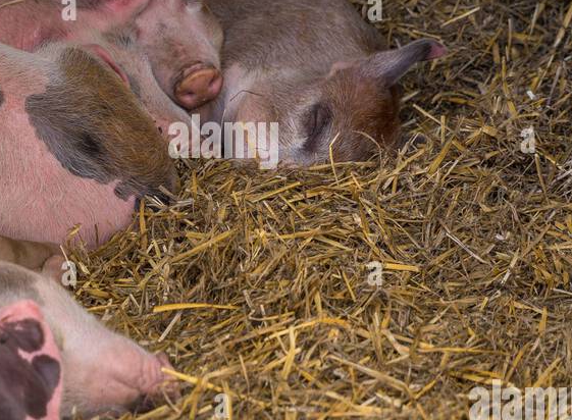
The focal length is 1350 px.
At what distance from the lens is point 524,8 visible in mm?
4497

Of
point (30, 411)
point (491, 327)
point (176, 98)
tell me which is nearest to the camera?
point (30, 411)

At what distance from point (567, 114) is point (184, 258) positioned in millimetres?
1347

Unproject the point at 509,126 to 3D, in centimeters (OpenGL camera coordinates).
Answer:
(65, 24, -399)

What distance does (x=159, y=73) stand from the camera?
13.3ft

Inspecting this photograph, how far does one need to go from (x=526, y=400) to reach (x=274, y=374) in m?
0.54

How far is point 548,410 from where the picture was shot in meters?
2.85

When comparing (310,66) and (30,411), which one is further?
(310,66)

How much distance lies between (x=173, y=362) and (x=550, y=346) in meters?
0.85

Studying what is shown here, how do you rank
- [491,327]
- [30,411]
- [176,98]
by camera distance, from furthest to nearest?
[176,98] > [491,327] > [30,411]

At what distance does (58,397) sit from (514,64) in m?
2.21

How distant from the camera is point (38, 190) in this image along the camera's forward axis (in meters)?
3.38

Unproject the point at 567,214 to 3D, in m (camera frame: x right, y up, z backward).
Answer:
(0.75, -0.01, -3.62)

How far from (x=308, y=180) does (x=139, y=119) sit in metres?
0.55

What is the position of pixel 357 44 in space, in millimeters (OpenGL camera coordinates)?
(230, 536, -4379)

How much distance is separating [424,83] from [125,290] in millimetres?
1510

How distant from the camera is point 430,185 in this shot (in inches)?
149

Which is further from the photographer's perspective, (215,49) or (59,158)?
(215,49)

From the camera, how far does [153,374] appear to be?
2.90 metres

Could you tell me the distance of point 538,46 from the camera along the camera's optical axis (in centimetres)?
435

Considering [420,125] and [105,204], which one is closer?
[105,204]

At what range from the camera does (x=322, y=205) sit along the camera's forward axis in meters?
3.70

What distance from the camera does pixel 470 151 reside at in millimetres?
3925
